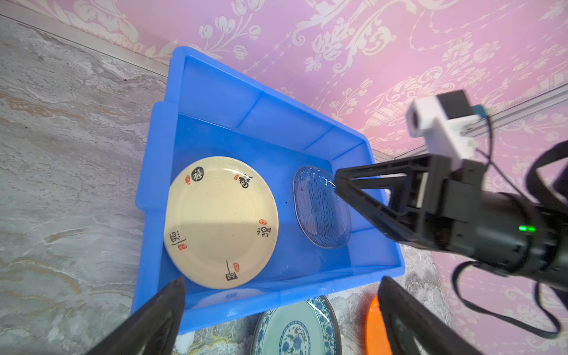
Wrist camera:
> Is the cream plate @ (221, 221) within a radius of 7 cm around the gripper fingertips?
No.
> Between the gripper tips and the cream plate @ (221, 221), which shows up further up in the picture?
The cream plate @ (221, 221).
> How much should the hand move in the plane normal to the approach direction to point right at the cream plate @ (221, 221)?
7.7 cm to the left, 7.7 cm down.
